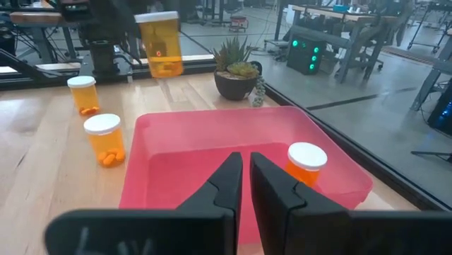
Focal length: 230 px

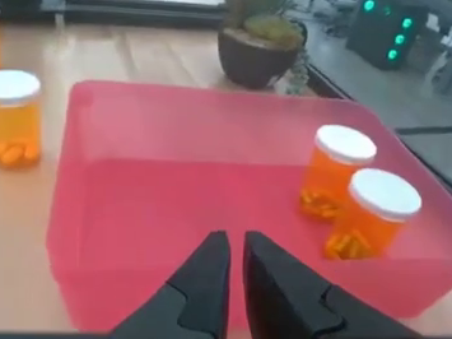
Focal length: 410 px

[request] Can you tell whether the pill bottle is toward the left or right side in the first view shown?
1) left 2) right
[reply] 1)
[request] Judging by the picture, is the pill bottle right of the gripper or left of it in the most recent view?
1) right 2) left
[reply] 2)
